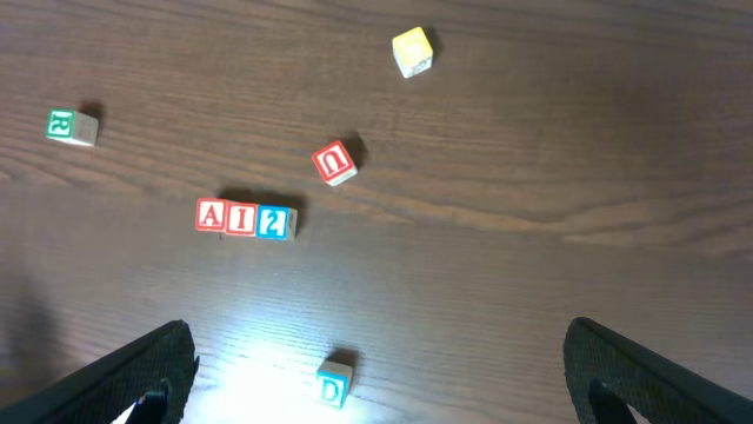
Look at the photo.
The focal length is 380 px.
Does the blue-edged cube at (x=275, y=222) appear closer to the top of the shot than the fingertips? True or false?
True

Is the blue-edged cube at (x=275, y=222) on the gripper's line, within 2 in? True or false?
False

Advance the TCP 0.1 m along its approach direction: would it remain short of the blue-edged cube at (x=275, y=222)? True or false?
True

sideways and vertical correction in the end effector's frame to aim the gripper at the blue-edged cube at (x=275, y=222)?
Left: 3.6 in; down: 3.4 in

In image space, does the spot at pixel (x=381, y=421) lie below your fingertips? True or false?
True

